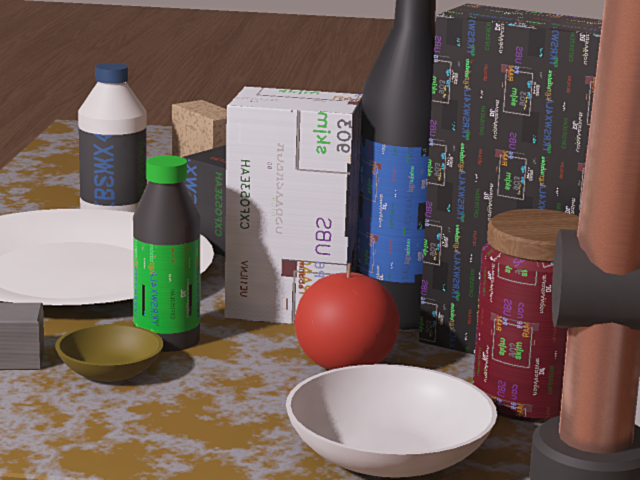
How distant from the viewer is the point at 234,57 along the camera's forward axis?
16.687 ft

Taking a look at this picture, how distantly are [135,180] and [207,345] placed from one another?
32.0cm

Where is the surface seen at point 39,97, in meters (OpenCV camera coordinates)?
(-0.803, -0.408, 4.508)

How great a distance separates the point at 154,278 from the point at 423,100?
0.796ft

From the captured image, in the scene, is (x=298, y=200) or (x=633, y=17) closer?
(x=633, y=17)

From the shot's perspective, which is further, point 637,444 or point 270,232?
point 270,232

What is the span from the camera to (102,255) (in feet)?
4.532

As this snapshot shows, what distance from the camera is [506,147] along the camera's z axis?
1145 millimetres

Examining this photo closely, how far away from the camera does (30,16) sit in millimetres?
5628

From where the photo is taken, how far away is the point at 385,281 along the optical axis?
1239 millimetres

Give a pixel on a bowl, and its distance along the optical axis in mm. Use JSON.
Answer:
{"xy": [109, 351], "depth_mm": 1175}

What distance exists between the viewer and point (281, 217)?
4.020ft

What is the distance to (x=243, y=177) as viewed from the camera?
4.002ft

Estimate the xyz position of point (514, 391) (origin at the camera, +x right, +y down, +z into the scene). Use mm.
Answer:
(134, 104, 1085)

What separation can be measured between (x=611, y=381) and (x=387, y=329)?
22.3cm

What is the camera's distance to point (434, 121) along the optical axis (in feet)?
3.826

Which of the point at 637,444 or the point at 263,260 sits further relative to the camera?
the point at 263,260

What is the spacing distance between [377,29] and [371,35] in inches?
4.42
